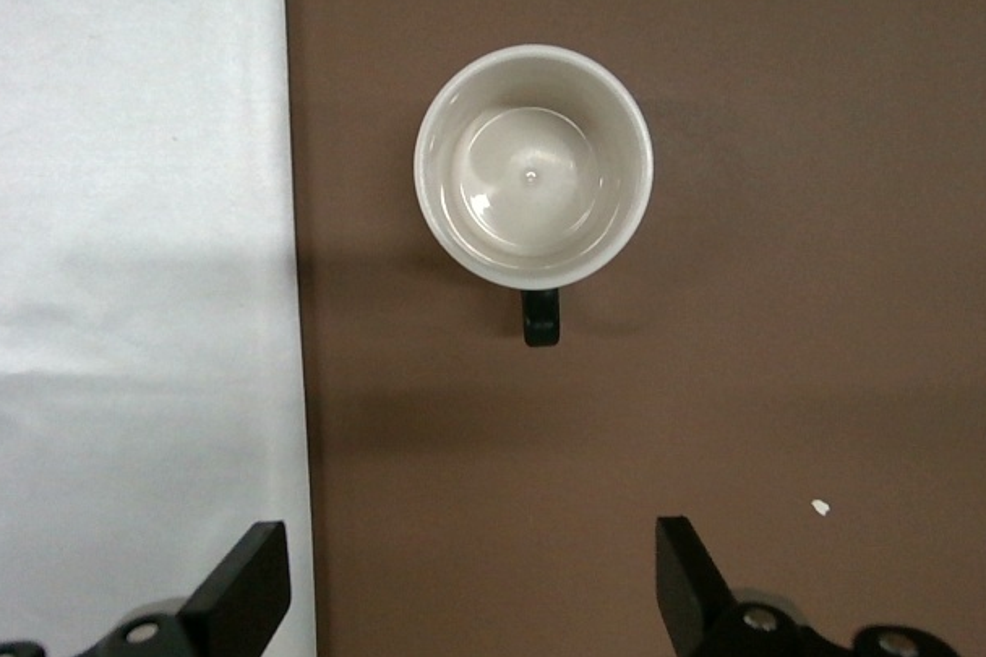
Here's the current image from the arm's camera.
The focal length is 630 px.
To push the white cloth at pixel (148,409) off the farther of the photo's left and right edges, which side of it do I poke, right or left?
left
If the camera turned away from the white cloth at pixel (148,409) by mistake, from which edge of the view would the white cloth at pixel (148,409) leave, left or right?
left
